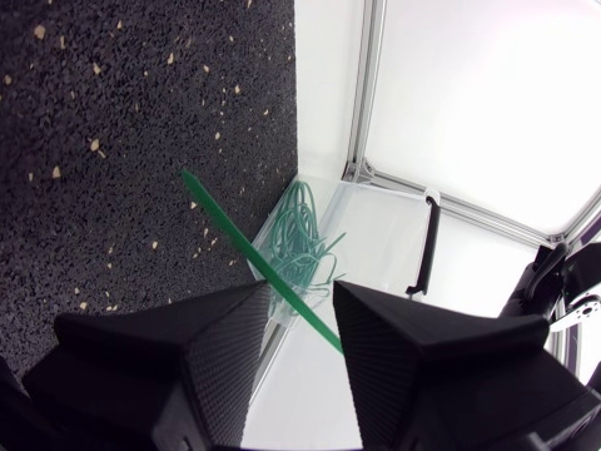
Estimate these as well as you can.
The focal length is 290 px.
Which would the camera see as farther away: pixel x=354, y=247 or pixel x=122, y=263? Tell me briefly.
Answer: Pixel x=354, y=247 is the more distant one.
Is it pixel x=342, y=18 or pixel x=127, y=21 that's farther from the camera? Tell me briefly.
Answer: Pixel x=342, y=18 is deeper.
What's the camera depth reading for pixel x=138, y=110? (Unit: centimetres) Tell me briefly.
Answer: I'd estimate 11 cm.
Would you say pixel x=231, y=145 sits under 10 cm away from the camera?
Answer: No.
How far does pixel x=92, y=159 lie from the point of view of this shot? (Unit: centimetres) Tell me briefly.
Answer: Looks like 10 cm.
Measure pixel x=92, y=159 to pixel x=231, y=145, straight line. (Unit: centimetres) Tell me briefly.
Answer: Close to 12 cm.
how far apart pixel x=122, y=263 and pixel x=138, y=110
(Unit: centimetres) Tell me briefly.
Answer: Roughly 8 cm.
